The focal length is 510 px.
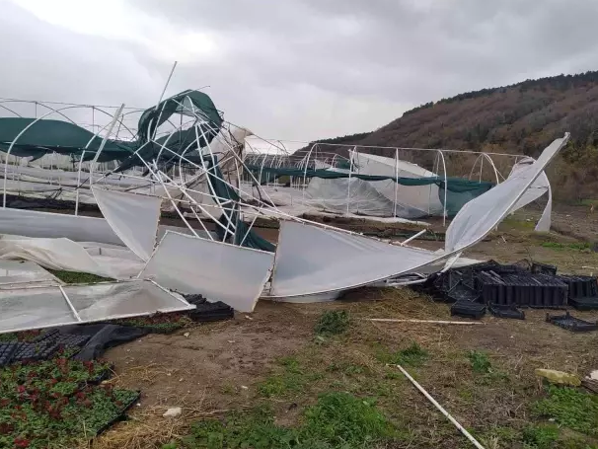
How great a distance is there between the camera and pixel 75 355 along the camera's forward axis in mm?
5545

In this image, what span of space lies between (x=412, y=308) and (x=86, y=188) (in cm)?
1555

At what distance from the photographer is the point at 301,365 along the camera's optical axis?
5762mm

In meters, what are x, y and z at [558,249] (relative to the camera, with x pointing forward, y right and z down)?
(16.18, 8.18, 0.78)

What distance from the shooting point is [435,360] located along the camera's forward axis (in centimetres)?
609

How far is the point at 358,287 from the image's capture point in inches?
346

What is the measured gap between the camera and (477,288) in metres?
9.25

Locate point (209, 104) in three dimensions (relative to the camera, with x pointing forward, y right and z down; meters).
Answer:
(10.84, -1.90, -2.56)

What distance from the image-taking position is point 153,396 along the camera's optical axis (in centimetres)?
482

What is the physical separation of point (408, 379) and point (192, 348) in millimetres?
2561

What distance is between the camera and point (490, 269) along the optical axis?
405 inches

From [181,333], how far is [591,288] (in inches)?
293

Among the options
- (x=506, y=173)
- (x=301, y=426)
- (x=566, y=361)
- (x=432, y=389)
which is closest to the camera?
(x=301, y=426)

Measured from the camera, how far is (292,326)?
7278 millimetres

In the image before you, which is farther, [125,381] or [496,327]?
[496,327]

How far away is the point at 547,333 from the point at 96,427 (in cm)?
635

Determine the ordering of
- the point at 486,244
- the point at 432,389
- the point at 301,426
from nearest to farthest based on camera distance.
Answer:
the point at 301,426
the point at 432,389
the point at 486,244

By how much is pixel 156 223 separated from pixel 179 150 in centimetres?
208

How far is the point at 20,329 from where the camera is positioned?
5998 mm

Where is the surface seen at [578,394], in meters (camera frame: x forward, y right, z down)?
(5.24, 2.87, 1.74)

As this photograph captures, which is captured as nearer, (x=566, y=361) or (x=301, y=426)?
(x=301, y=426)

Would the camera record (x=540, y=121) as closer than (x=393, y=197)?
No

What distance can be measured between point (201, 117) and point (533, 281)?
7212 mm
